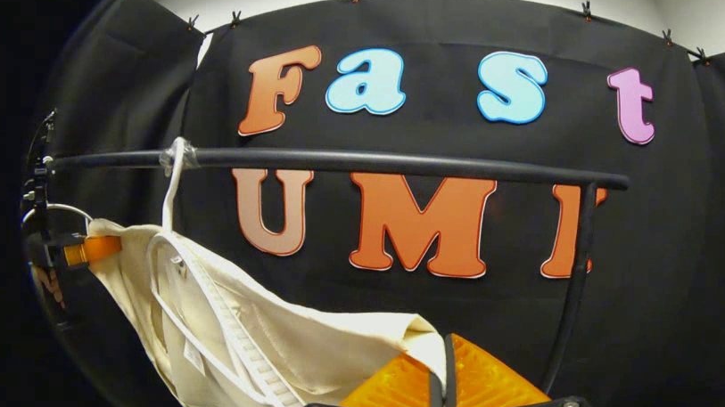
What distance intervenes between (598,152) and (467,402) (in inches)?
33.73

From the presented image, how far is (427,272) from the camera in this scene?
728 mm

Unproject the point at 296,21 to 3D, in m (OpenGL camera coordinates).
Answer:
(-0.325, 0.803, -0.902)

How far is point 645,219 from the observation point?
0.542 m

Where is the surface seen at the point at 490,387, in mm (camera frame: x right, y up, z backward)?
(41, -79, -76)

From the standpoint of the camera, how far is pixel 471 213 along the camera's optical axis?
0.682 meters

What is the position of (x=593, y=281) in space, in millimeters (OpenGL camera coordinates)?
(659, -276, -601)

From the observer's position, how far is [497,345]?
0.690m

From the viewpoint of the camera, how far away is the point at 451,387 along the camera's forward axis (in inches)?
3.23

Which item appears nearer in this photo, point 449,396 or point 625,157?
point 449,396

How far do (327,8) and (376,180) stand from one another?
829 millimetres

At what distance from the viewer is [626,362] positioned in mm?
541

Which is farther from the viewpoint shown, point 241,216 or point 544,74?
point 241,216

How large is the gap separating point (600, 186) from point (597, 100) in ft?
2.123

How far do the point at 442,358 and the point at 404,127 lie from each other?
73.1 centimetres

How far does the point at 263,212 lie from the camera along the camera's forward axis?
0.859m

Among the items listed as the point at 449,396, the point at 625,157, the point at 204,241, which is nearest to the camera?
the point at 449,396

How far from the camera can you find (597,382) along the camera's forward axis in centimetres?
57.7

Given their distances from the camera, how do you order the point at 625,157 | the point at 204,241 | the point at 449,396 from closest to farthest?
the point at 449,396, the point at 625,157, the point at 204,241

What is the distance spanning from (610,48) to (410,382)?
1141mm

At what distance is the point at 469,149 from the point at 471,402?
0.719 m

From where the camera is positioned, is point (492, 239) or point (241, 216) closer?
point (492, 239)

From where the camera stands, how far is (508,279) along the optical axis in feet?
2.215
